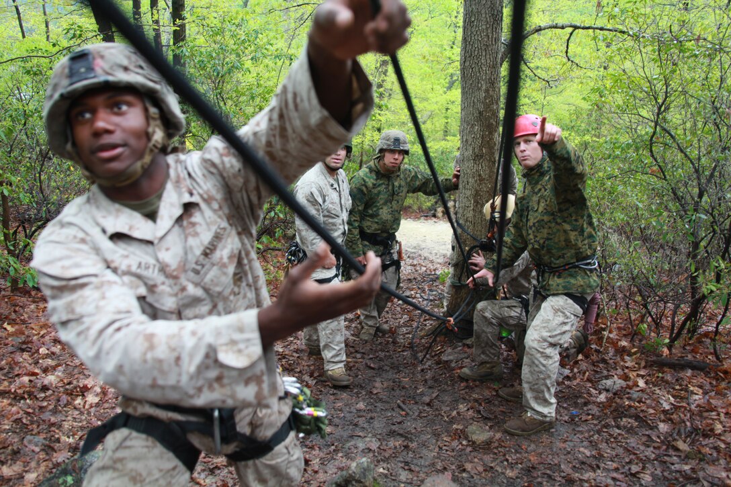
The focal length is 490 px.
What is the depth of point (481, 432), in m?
4.191
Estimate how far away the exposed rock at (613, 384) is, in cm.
480.1
